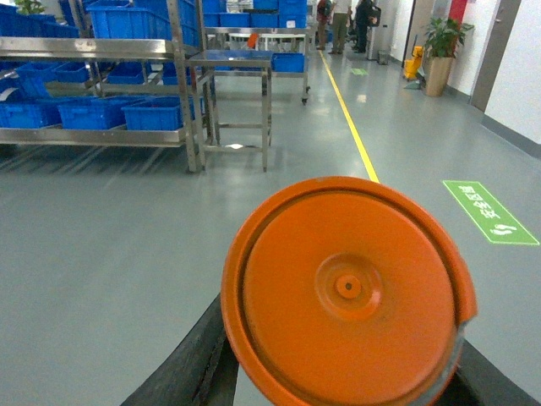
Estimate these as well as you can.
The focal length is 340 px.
- If I'm looking through this camera, how far away is the round orange cap at (346, 293), in inches? A rough figure will do.
- around 3 inches
- Estimate how far the spot at (516, 238) lies from the round orange cap at (346, 293) in the physical scene. Use inches. A rough figure will do.
- around 87 inches
- What's the distance to the spot at (351, 306) from the camera position, in inches? A rough figure will do.
- around 3 inches
- Quick sanity check: the spot at (232, 271) more than 5 inches out from the camera?
- no
